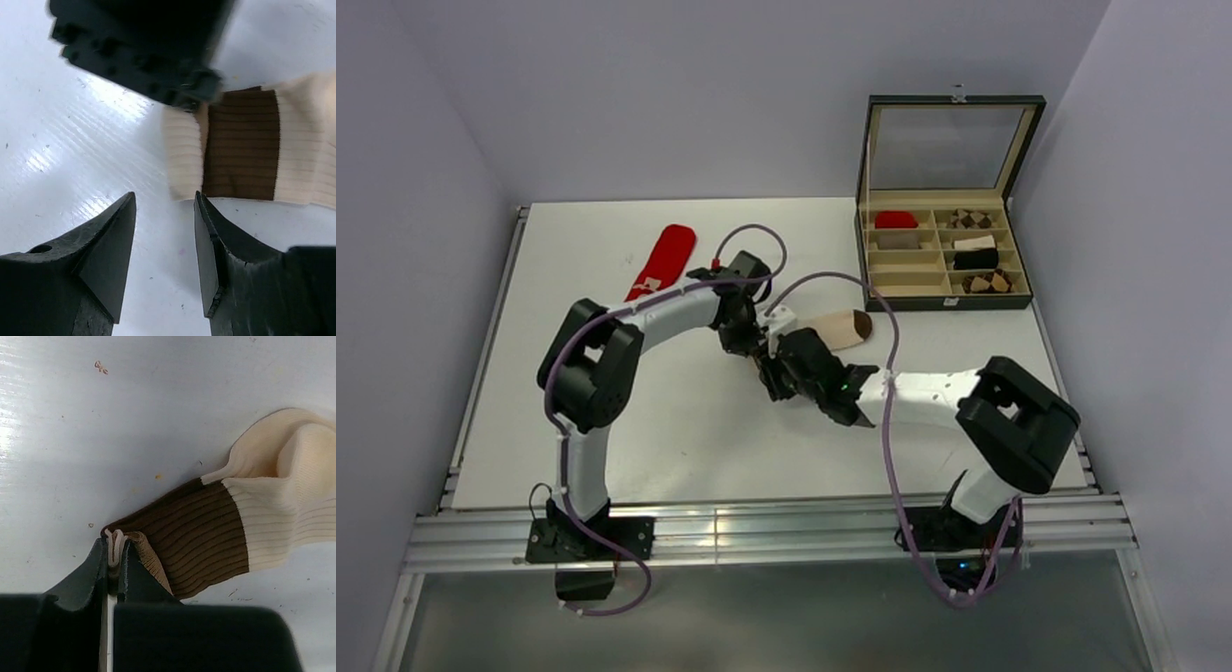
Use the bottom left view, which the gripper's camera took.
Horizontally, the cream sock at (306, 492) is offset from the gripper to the right.
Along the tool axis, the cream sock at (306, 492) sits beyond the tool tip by 2.0 cm.
